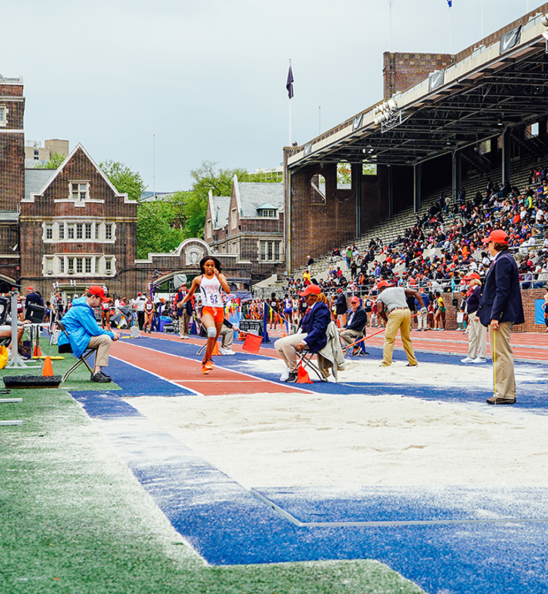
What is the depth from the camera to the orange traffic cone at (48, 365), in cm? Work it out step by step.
Opposite edges: (46, 356), (49, 376)
True size parallel to the image plane ≈ 32.0 cm
Apparent size = √((49 − 46)² + (376 − 356)²) = 20 px
Focal length ≈ 810 px
Distance = focal length × true size ÷ apparent size = 810 × 32.0 ÷ 20 = 1296.0 cm
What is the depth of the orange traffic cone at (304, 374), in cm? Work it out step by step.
Opposite edges: (300, 364), (300, 383)
True size parallel to the image plane ≈ 29.6 cm
Apparent size = 383 − 364 = 19 px
Distance = focal length × true size ÷ apparent size = 810 × 29.6 ÷ 19 = 1261.9 cm
